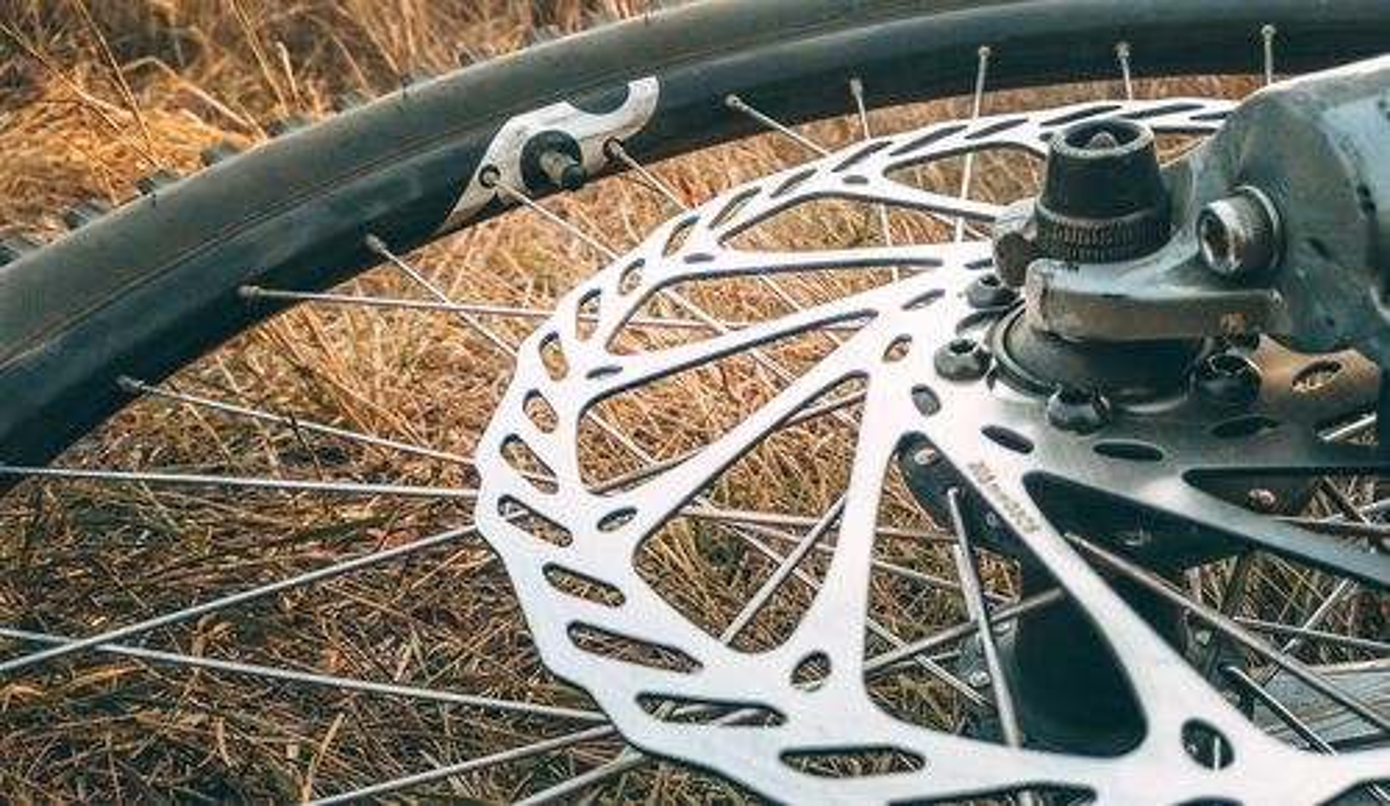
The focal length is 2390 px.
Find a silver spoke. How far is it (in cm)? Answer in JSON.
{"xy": [460, 309], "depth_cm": 47.5}
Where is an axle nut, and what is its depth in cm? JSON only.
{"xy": [1102, 193], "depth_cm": 36.5}
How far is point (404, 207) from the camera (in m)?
0.501
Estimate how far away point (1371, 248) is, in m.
0.337
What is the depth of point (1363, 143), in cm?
33.7
